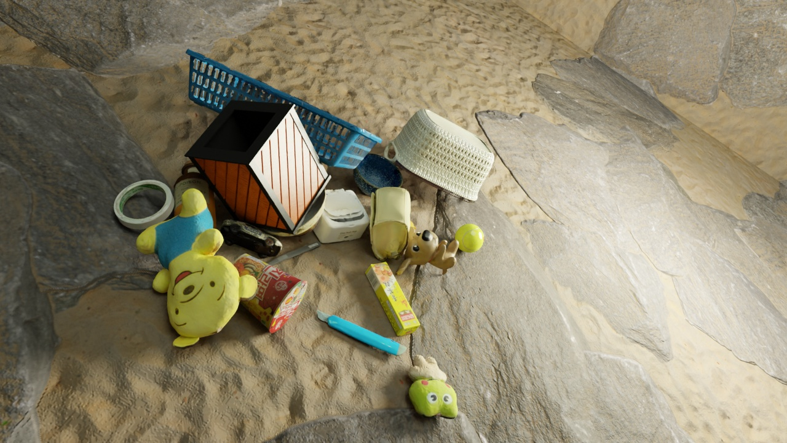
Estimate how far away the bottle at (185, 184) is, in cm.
99.4
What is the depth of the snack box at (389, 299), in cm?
107.6
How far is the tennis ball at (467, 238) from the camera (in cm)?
127.5
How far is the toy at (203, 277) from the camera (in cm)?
86.5
